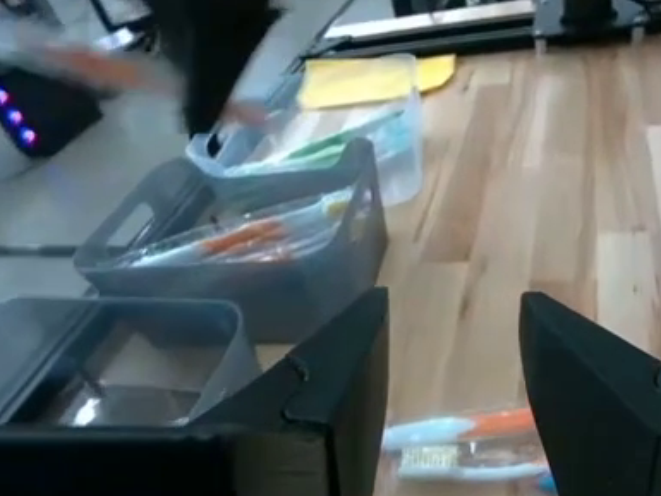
camera to the spot at pixel column 596, row 108 distance pls
Round it. Answer in a sentence. The distance from the camera to the spot at pixel column 596, row 108 is 0.50 metres.
Depth estimate for the spot at pixel column 485, row 404, please. Round it. Answer in a sentence. The camera is separated from the spot at pixel column 485, row 404 by 0.31 metres.
Kindly provide the distance between the spot at pixel column 485, row 404 and the spot at pixel column 2, row 193. Round it. Answer in a sentence. Taking depth into account, the spot at pixel column 485, row 404 and the spot at pixel column 2, row 193 are 3.48 metres apart.
Between the spot at pixel column 486, row 69 and the spot at pixel column 2, row 193, what's closest to the camera? Answer in a sentence. Between the spot at pixel column 2, row 193 and the spot at pixel column 486, row 69, the nearer to the camera turns out to be the spot at pixel column 486, row 69.
